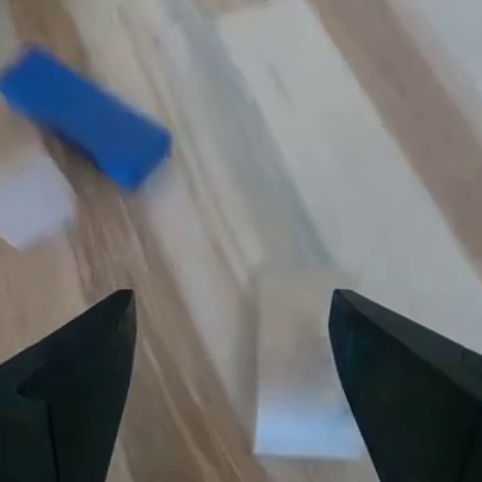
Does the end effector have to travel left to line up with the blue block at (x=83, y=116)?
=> Yes
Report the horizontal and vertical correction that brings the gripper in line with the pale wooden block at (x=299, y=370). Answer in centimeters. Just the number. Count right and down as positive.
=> [3, 5]
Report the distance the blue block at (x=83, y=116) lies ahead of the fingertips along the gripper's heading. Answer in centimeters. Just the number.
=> 10
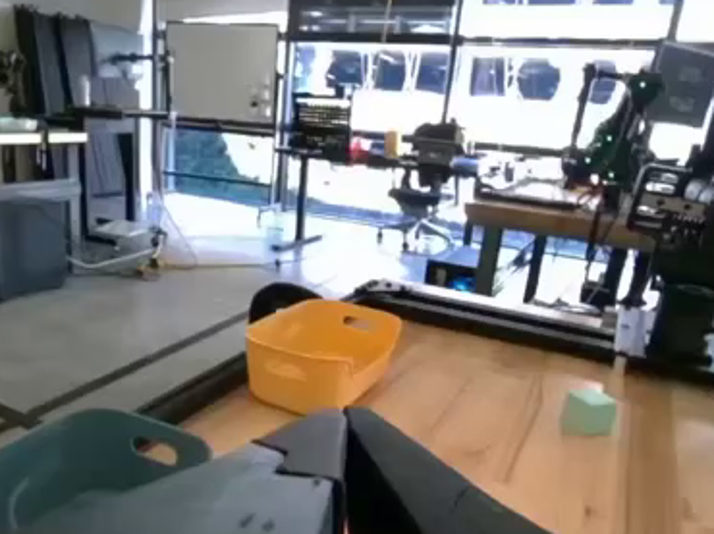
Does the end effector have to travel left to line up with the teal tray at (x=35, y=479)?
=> Yes
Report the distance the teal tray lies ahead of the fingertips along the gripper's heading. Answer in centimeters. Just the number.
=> 21
